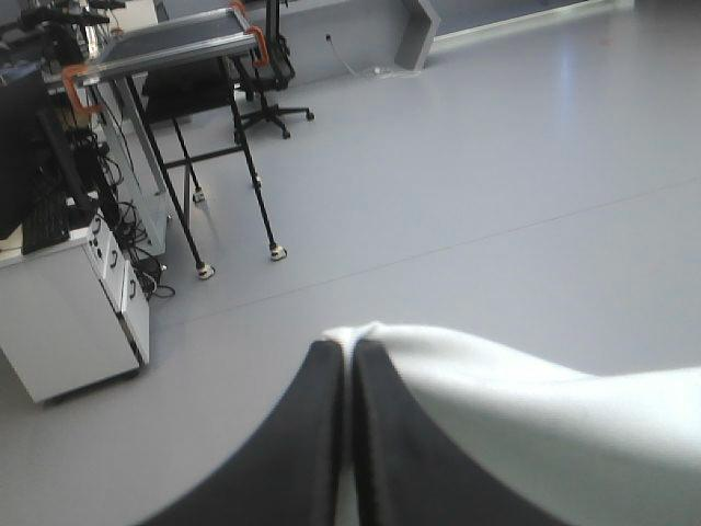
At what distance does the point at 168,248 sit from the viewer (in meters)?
2.962

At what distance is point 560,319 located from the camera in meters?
1.942

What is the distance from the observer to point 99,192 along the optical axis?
244.8 cm

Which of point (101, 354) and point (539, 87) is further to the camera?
point (539, 87)

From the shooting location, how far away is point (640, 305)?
6.373 feet

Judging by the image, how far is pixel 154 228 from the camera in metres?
2.747

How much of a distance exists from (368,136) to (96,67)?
2.140m

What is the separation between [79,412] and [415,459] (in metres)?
2.222

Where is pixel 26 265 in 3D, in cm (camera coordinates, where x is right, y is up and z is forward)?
(-104.0, -9.7, 178.3)

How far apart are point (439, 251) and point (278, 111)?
2.448m

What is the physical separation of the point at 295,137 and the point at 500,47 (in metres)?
2.454

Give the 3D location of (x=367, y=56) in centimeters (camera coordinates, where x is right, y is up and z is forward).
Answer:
(20.5, 172.6, 521.6)

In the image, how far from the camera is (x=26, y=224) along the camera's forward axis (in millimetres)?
1815

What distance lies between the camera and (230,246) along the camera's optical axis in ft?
9.345

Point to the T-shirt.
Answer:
(547, 437)

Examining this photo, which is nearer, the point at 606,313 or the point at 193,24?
the point at 606,313

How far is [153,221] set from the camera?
2832mm

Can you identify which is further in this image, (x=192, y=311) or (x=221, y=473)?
(x=192, y=311)
